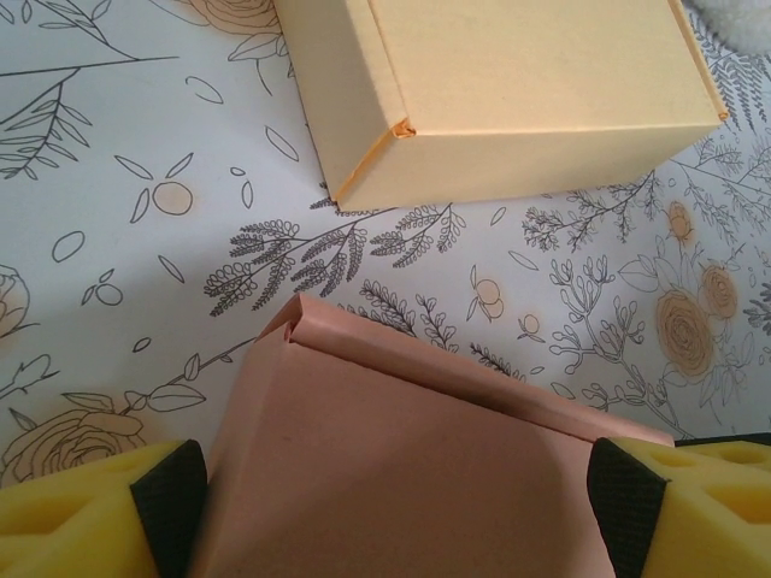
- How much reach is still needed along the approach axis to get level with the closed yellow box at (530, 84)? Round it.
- ~7 cm
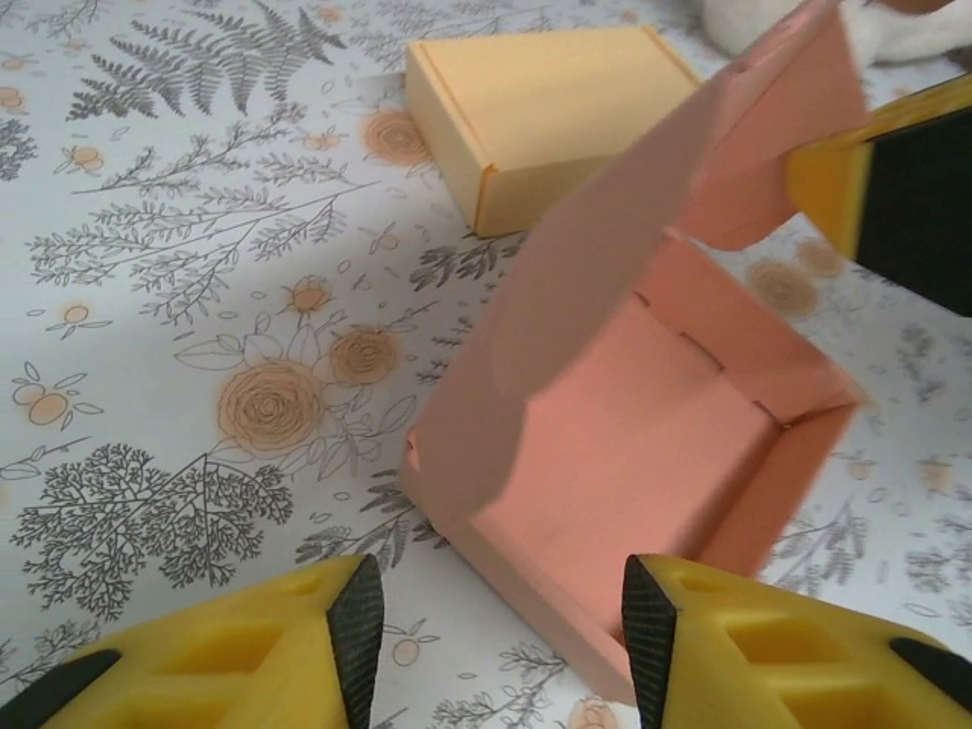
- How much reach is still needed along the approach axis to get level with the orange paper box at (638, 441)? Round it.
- ~13 cm
